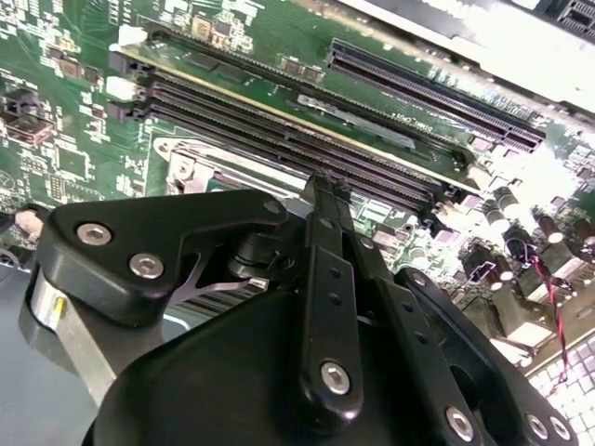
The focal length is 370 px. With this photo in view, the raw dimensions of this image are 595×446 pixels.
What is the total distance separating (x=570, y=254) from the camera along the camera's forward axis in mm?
166

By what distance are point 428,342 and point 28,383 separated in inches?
8.16

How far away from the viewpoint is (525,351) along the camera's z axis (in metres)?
0.185

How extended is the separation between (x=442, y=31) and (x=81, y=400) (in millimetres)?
228

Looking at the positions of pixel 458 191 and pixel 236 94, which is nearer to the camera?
pixel 236 94

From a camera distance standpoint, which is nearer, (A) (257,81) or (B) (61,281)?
(B) (61,281)

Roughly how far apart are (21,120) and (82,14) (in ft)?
0.198

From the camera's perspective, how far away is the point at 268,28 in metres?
0.139

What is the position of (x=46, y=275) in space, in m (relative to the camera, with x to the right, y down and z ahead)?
(-0.048, 0.010, 0.070)

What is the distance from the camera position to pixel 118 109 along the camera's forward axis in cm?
14.6

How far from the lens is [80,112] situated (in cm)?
17.0

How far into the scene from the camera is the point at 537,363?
183mm

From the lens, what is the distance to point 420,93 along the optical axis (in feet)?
0.449

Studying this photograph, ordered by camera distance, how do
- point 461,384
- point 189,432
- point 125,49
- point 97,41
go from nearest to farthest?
point 189,432 < point 461,384 < point 125,49 < point 97,41

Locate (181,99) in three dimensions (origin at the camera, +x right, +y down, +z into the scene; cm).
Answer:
(-4.8, -5.1, 15.6)

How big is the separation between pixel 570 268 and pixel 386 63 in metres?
0.127

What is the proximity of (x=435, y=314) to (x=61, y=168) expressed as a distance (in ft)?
0.627

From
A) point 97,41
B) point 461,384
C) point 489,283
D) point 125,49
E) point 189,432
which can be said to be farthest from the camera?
point 489,283

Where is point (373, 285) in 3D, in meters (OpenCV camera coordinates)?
(0.021, 0.017, 0.099)

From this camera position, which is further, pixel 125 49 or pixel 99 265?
pixel 125 49

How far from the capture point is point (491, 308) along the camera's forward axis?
20.1cm

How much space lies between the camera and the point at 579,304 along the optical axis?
0.172m
